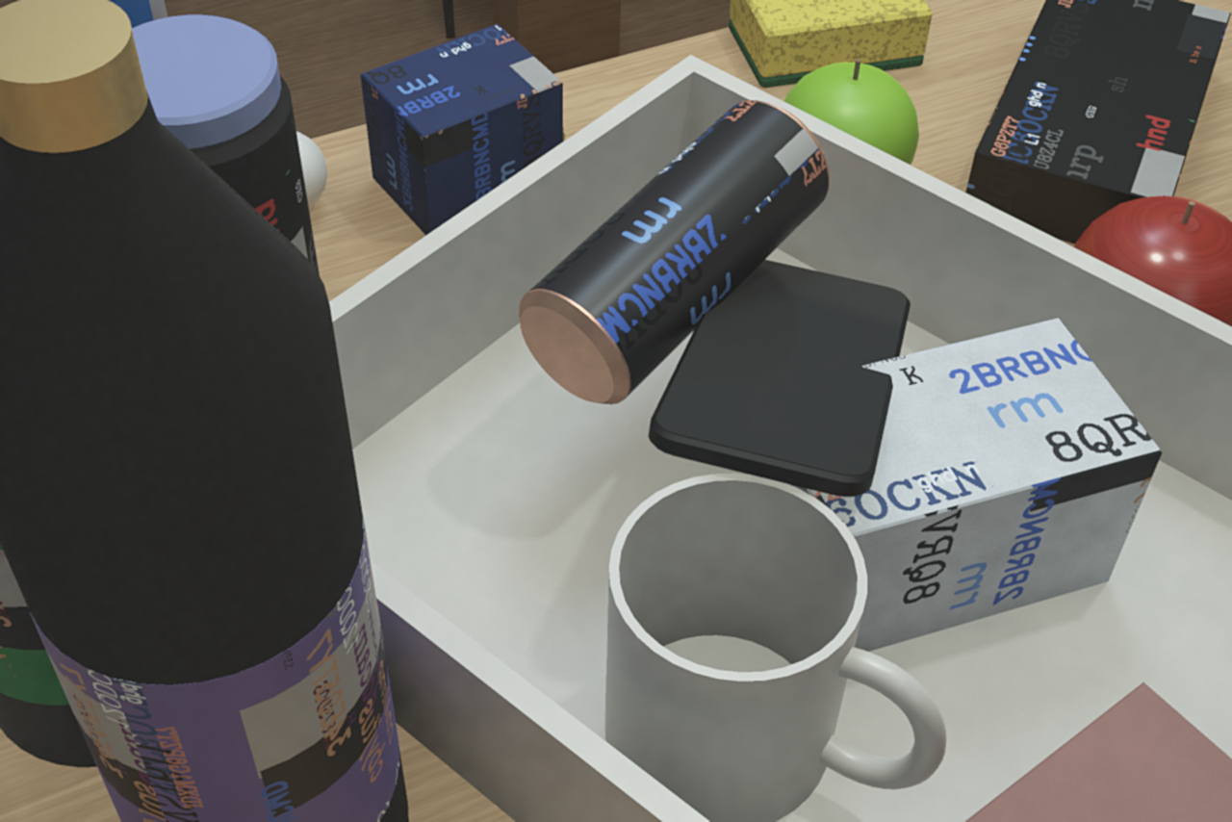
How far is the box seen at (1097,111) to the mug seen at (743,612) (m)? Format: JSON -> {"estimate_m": 0.337}
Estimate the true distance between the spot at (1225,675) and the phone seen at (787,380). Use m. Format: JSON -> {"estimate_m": 0.195}
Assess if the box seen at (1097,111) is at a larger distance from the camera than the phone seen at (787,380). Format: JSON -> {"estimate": true}
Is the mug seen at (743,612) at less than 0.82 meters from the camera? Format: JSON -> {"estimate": true}
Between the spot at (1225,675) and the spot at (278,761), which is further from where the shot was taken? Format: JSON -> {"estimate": "spot at (1225,675)"}
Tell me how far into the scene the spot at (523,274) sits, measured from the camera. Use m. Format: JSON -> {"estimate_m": 0.671}
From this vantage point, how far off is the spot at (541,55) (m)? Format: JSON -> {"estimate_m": 2.262}
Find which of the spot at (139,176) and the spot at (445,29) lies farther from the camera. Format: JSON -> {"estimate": "spot at (445,29)"}
